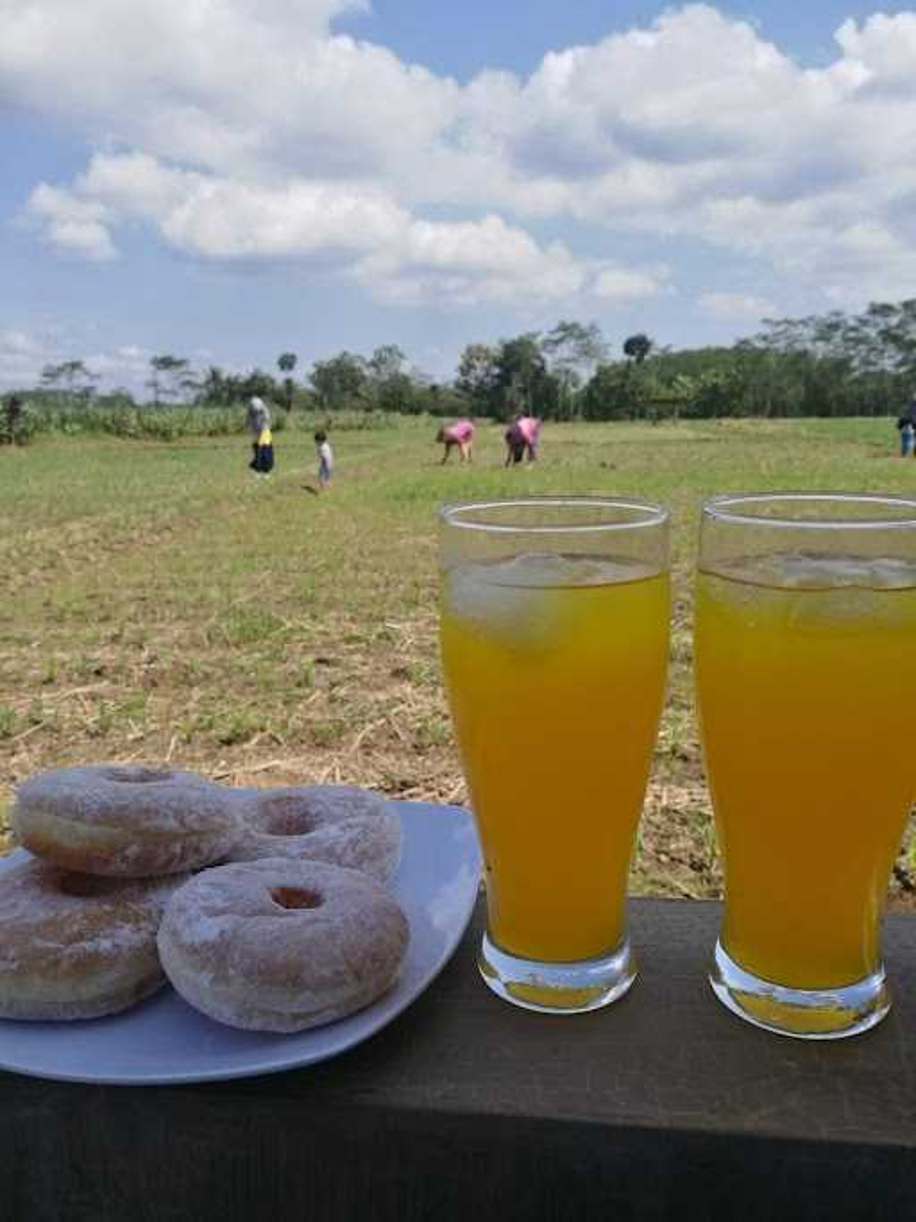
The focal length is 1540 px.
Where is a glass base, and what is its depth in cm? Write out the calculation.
Pixel: (800, 1002)
Edges: (712, 988), (884, 1015)
Size in the image = √((884 - 712)² + (1015 - 988)²) = 174 px
Physical size ≈ 5.6 cm
Distance = focal length × physical size / size in the image = 1540 × 5.6 / 174 = 49.6 cm
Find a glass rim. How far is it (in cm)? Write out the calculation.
Pixel: (553, 501)
Edges: (439, 516), (670, 514)
Size in the image = √((670 - 439)² + (516 - 514)²) = 231 px
Physical size ≈ 7.5 cm
Distance = focal length × physical size / size in the image = 1540 × 7.5 / 231 = 50.0 cm
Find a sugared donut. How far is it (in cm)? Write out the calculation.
Pixel: (281, 943)
Edges: (160, 945), (407, 940)
Size in the image = √((407 - 160)² + (945 - 940)²) = 247 px
Physical size ≈ 7.5 cm
Distance = focal length × physical size / size in the image = 1540 × 7.5 / 247 = 46.8 cm
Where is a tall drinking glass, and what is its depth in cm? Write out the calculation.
Pixel: (555, 727)
Edges: (555, 498), (559, 1009)
Size in the image = √((559 - 555)² + (1009 - 498)²) = 511 px
Physical size ≈ 16.5 cm
Distance = focal length × physical size / size in the image = 1540 × 16.5 / 511 = 49.7 cm
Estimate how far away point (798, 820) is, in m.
0.482
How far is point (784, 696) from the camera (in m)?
0.471
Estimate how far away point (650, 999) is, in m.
0.515
